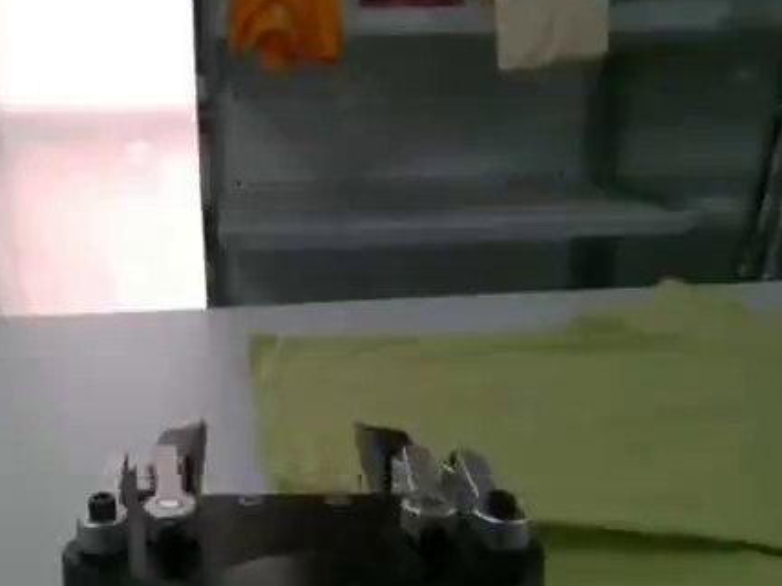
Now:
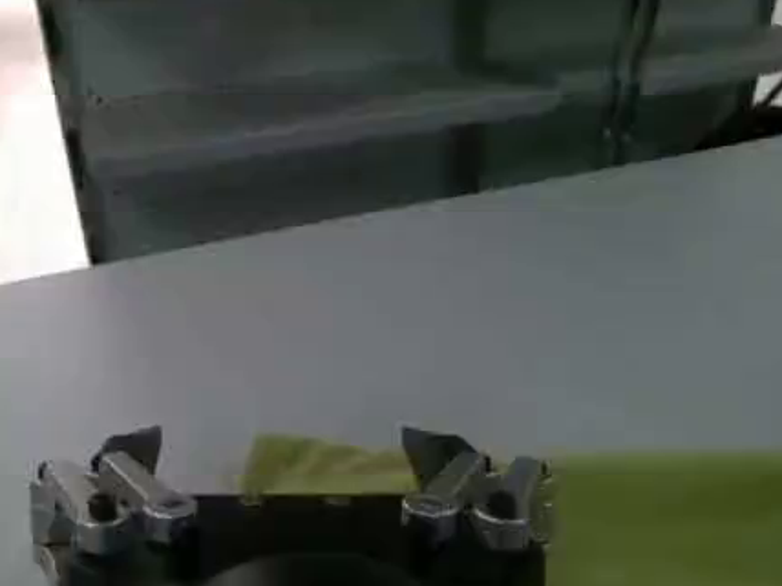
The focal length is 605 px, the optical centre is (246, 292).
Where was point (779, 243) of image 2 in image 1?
out of view
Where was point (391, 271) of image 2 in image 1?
[445, 344]
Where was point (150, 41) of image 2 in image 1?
[291, 138]
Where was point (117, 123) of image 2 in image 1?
[251, 205]
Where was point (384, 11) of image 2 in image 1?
[516, 126]
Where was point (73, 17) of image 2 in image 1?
[227, 113]
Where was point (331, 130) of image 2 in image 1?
[444, 229]
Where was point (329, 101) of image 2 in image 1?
[449, 203]
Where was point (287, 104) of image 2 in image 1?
[408, 203]
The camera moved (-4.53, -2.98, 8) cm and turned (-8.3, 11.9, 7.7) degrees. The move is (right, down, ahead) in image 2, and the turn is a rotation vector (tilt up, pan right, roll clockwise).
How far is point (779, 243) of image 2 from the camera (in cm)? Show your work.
Match in image 1: out of view, so can't triangulate
Depth: about 40.9 cm
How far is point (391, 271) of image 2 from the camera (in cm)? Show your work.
Match in image 1: (445, 344)
Lens distortion: small
Without the rotation = (445, 344) rotated by (8.3, -11.9, -7.7) degrees = (312, 238)
Disparity in x = 312 - 391 = -79 px
Pixels from centre = 312 - 246 = 66 px
Depth = (focal length * move right - pixels from centre * move ahead) / disparity = (605 * (-4.53) - 66 * 8) / (-79) = (-2740.65 - 528) / (-79) = -3268.65 / (-79) = 41.4 cm
